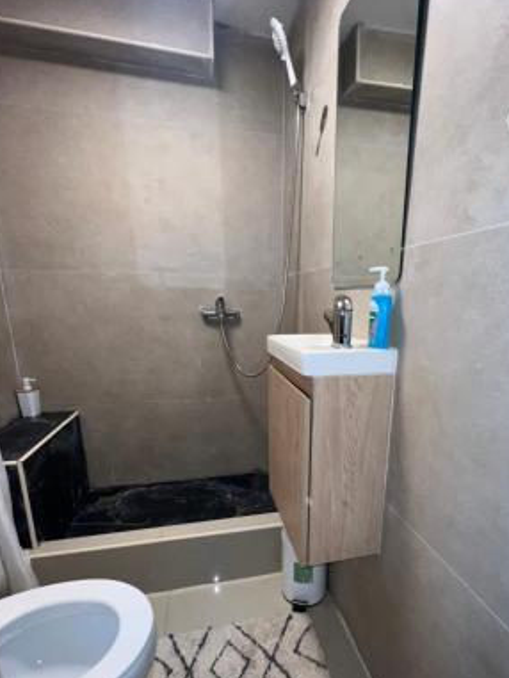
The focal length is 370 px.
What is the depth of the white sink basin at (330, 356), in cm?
90.9
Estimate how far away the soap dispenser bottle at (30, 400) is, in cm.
176.7
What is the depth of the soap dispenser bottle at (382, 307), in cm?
91.9
